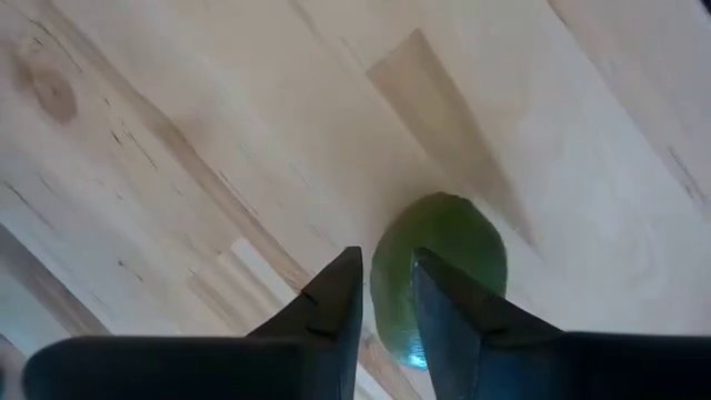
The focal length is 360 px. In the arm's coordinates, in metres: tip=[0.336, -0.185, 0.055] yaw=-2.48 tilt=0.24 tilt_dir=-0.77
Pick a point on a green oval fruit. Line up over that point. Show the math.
Green oval fruit: pixel (442, 226)
Going straight down, the gripper lands at: (386, 241)
Error right in the picture ≈ 0.021 m
Error up in the picture ≈ 0.007 m
Picture right, in the arm's axes = (cos(yaw), sin(yaw)) = (cos(-2.48), sin(-2.48)) = (-0.789, -0.614)
Picture up, in the arm's axes = (-sin(yaw), cos(yaw)) = (0.614, -0.789)
Move = error right · picture right + error up · picture up = 0.021 · (-0.789, -0.614) + 0.007 · (0.614, -0.789) = (-0.012, -0.018) m
Target = tip + move = (0.336, -0.185) + (-0.012, -0.018) = (0.324, -0.203) m
Distance to move = √((-0.012)² + (-0.018)²) = 0.022 m
Already lined up (within 0.02 m)? 0.022 ≥ 0.02, so no
